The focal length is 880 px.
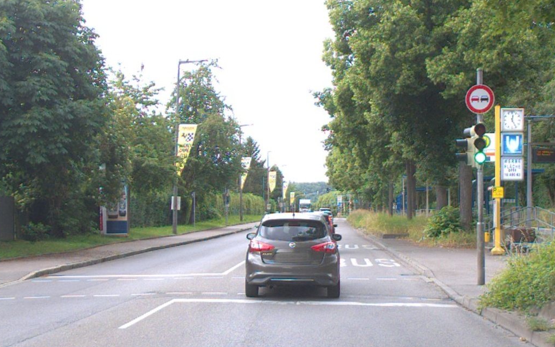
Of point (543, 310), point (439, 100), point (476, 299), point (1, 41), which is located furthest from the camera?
point (439, 100)

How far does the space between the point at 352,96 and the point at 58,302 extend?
29845mm

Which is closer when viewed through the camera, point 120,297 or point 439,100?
point 120,297

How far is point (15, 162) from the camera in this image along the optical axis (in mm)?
31766

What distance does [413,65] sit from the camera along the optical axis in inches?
1286

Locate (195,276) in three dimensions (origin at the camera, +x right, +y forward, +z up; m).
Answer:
(-2.00, 21.36, -2.40)

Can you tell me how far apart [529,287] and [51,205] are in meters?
31.1

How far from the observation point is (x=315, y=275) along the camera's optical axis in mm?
15242

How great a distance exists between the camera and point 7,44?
29.8 meters

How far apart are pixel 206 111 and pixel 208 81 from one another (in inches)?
102

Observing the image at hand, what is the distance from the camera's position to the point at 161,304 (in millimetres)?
14886

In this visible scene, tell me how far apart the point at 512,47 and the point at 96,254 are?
657 inches

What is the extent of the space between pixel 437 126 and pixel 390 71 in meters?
6.85

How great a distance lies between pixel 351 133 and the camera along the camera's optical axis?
145 feet

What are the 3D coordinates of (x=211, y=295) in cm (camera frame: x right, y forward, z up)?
(-124, 1629, -218)

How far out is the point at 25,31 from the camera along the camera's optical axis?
30043mm

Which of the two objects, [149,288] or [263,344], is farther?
[149,288]

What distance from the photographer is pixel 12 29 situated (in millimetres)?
28797

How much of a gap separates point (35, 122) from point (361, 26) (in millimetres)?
13051

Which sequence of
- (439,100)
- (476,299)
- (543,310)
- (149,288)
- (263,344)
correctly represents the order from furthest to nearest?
(439,100) → (149,288) → (476,299) → (543,310) → (263,344)

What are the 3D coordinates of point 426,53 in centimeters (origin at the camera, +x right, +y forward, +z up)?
(550, 3237, 419)

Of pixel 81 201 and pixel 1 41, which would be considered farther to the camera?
pixel 81 201

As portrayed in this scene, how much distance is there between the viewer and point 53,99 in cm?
3046
